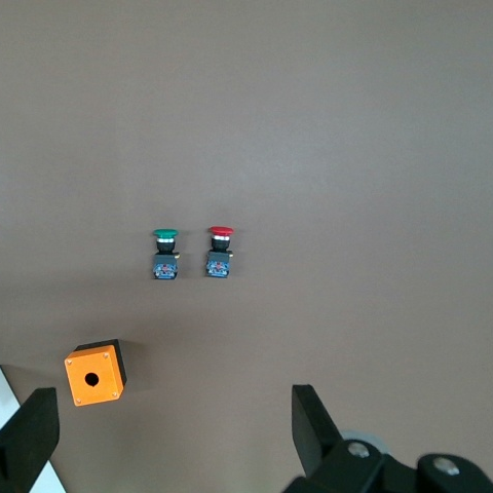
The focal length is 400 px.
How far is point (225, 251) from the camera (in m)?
0.64
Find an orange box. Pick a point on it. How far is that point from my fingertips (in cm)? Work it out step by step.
Where the fingertips would meet: pixel (175, 392), depth ≈ 16.4 cm
Orange box: pixel (95, 365), depth ≈ 61.3 cm
Ahead = object depth - fingertip depth = 61.3 - 16.4 = 44.9 cm
Right of the fingertips ≈ -15.4 cm
Down from the fingertips ≈ 12.1 cm
Distance = √(ahead² + right² + down²) = √(44.9² + (-15.4)² + 12.1²) = 49.0 cm
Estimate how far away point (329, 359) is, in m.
0.67
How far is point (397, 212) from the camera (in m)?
0.64
